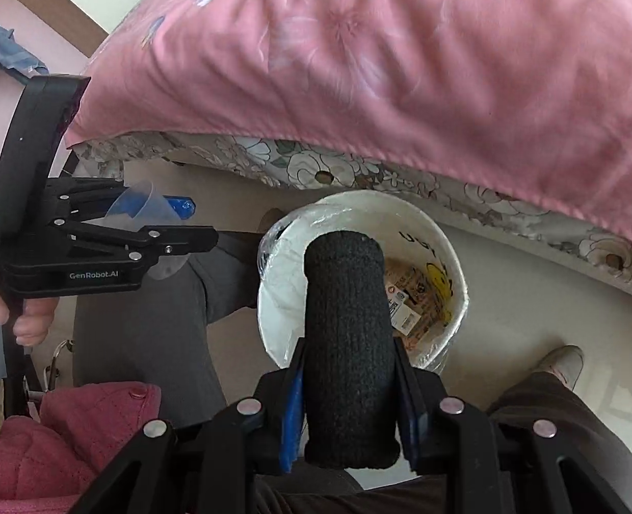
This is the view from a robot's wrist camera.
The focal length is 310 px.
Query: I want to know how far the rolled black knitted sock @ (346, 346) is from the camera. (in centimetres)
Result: approx. 10cm
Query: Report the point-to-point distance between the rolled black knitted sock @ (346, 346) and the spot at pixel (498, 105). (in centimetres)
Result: approx. 17cm
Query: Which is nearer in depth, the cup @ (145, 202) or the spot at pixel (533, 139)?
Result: the spot at pixel (533, 139)
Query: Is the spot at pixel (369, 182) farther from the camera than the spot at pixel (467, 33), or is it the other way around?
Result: the spot at pixel (369, 182)
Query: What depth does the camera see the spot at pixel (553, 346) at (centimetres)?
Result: approx. 45cm
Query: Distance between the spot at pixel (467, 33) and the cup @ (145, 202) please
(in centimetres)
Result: approx. 24cm
